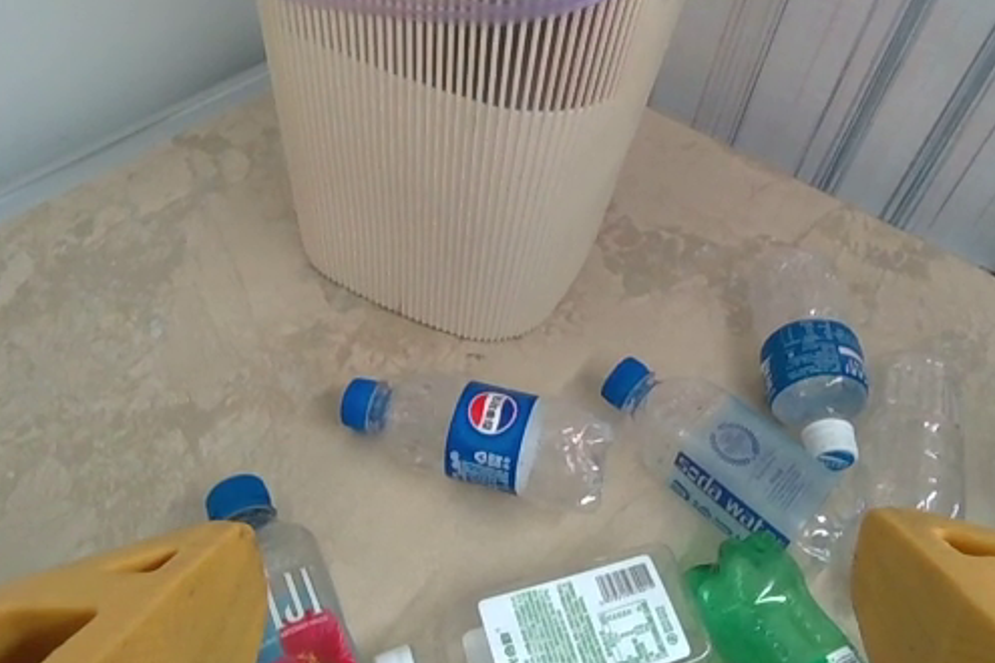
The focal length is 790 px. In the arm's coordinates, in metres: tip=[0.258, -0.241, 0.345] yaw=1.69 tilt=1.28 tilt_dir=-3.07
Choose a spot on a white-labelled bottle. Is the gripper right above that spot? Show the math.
White-labelled bottle: pixel (553, 639)
Going straight down, the gripper lands: below the picture
Offset right in the picture ≈ 0.044 m
Offset up in the picture ≈ 0.104 m
Picture right, in the arm's axes = (cos(yaw), sin(yaw)) = (cos(1.69), sin(1.69)) = (-0.119, 0.993)
Picture up, in the arm's axes = (-sin(yaw), cos(yaw)) = (-0.993, -0.119)
Move = offset right · picture right + offset up · picture up = 0.044 · (-0.119, 0.993) + 0.104 · (-0.993, -0.119) = (-0.109, 0.031) m
Target = tip + move = (0.258, -0.241) + (-0.109, 0.031) = (0.149, -0.210) m
Distance to move = √((-0.109)² + 0.031²) = 0.113 m
Lined up (within 0.02 m)? 0.113 ≥ 0.02, so no
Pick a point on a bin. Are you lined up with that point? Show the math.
Bin: pixel (453, 87)
Going straight down, the gripper lands: below the picture
Offset right in the picture ≈ -0.031 m
Offset up in the picture ≈ 0.302 m
Picture right, in the arm's axes = (cos(yaw), sin(yaw)) = (cos(1.69), sin(1.69)) = (-0.119, 0.993)
Picture up, in the arm's axes = (-sin(yaw), cos(yaw)) = (-0.993, -0.119)
Move = offset right · picture right + offset up · picture up = -0.031 · (-0.119, 0.993) + 0.302 · (-0.993, -0.119) = (-0.296, -0.067) m
Target = tip + move = (0.258, -0.241) + (-0.296, -0.067) = (-0.038, -0.308) m
Distance to move = √((-0.296)² + (-0.067)²) = 0.303 m
Lined up (within 0.02 m)? 0.303 ≥ 0.02, so no
